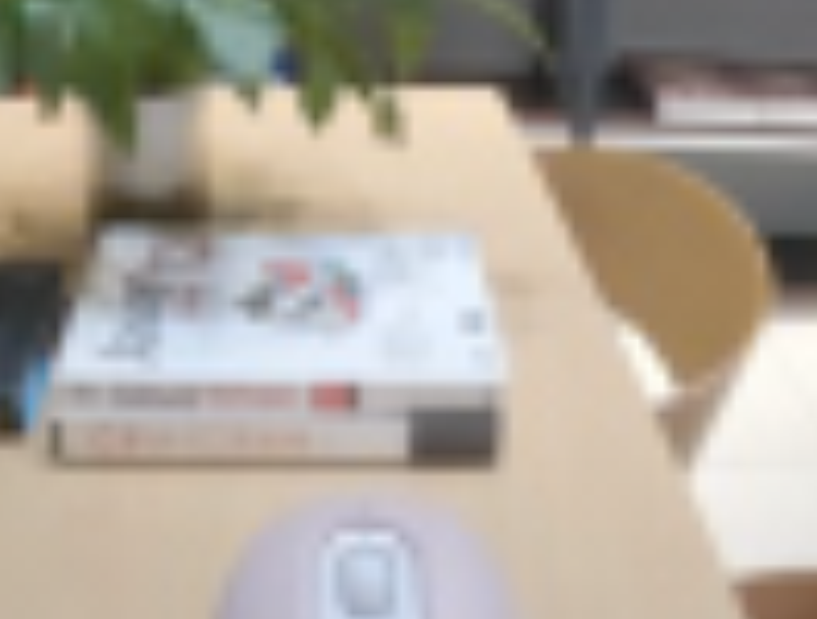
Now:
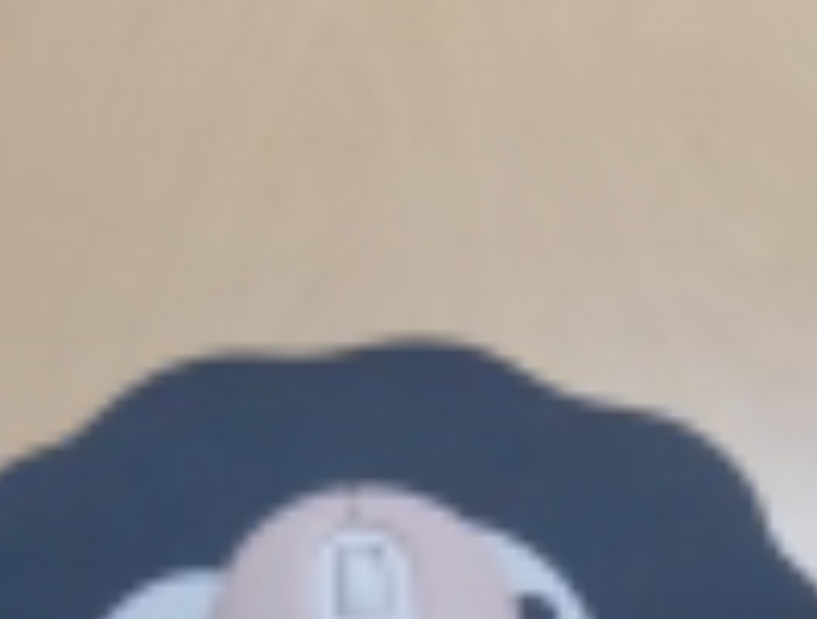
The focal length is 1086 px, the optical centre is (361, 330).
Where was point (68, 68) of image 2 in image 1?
out of view
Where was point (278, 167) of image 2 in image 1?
out of view
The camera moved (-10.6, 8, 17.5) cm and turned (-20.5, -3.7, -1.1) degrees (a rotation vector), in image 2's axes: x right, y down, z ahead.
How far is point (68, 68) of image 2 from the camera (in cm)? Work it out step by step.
Same point in image 1: out of view, so can't triangulate
Depth by eye ≈ 34.2 cm
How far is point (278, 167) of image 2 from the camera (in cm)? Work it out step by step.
Same point in image 1: out of view, so can't triangulate
Depth by eye ≈ 31.0 cm
